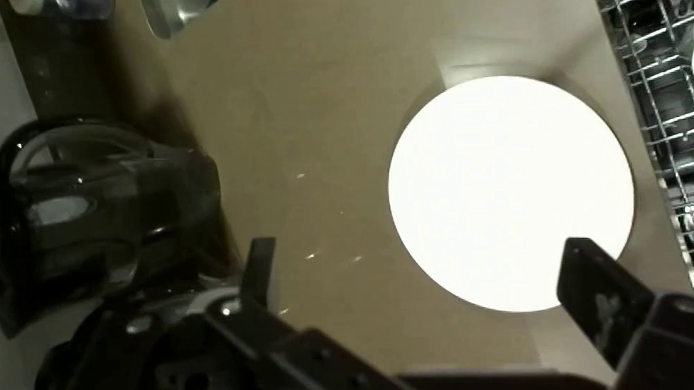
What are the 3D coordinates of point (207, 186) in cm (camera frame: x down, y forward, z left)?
(-1.1, 66.9, 18.2)

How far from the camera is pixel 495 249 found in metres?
0.468

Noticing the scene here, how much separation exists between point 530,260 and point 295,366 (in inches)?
15.89

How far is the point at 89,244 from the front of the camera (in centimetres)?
55.1

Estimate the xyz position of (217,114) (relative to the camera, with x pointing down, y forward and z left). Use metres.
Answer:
(-0.100, 0.645, 0.162)

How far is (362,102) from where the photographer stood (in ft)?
1.731

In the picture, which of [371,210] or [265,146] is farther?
[265,146]

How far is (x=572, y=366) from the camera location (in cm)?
46.5

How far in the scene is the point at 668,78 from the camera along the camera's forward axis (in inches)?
25.97

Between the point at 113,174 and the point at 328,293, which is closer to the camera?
the point at 113,174

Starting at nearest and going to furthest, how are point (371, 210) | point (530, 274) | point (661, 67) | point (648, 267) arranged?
point (648, 267)
point (530, 274)
point (371, 210)
point (661, 67)

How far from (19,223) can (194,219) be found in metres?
0.221

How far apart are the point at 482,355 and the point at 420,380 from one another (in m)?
0.449

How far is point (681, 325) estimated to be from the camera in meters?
0.110

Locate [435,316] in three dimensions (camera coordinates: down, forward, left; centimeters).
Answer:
(12.4, 53.1, -8.9)

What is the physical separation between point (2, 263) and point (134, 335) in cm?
47.8

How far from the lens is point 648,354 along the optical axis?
0.306 ft

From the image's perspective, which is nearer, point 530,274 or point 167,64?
point 530,274

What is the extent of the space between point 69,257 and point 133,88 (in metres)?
0.290

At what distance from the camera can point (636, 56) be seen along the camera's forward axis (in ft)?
2.198

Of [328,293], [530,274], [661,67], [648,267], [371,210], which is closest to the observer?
[648,267]

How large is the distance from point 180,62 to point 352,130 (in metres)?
0.270

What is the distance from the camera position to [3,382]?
599mm
